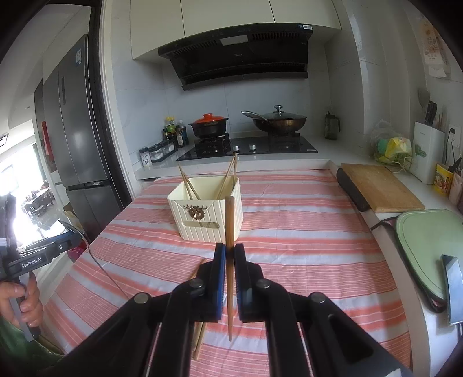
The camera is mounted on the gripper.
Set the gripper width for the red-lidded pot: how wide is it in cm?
I'd estimate 21.2 cm.
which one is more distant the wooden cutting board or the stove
My answer is the stove.
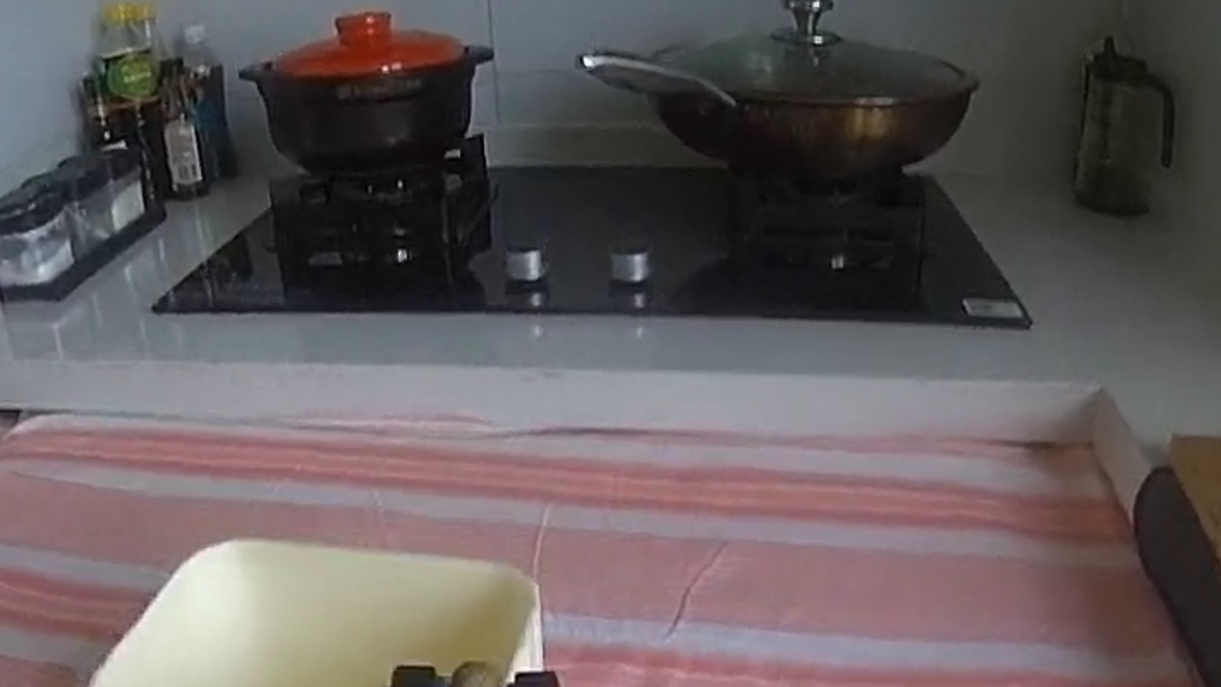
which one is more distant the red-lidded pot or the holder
My answer is the red-lidded pot.
